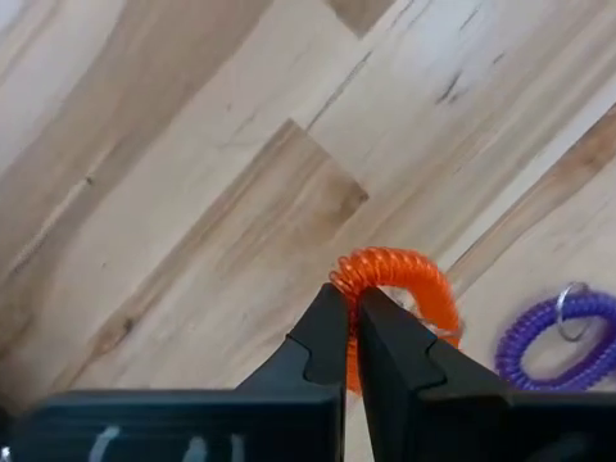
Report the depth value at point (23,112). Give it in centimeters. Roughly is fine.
17 cm.
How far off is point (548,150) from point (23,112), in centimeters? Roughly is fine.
21 cm.
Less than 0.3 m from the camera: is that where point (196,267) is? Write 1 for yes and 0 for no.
1
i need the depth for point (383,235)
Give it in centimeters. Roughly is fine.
17 cm.
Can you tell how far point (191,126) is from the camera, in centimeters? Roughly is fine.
17 cm.
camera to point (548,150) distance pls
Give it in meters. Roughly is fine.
0.17 m.
